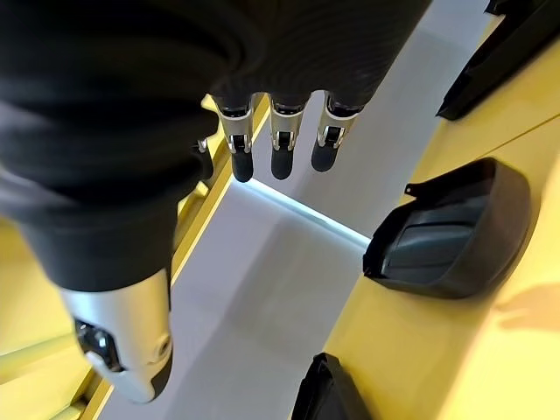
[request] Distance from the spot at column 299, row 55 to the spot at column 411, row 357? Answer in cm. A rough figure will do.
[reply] 30 centimetres
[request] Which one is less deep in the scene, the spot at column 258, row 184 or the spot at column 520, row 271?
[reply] the spot at column 520, row 271
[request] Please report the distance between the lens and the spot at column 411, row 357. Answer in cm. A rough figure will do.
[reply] 28 centimetres
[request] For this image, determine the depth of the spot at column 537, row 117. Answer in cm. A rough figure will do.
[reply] 27 centimetres
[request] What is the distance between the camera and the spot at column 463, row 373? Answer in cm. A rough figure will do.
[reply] 21 centimetres
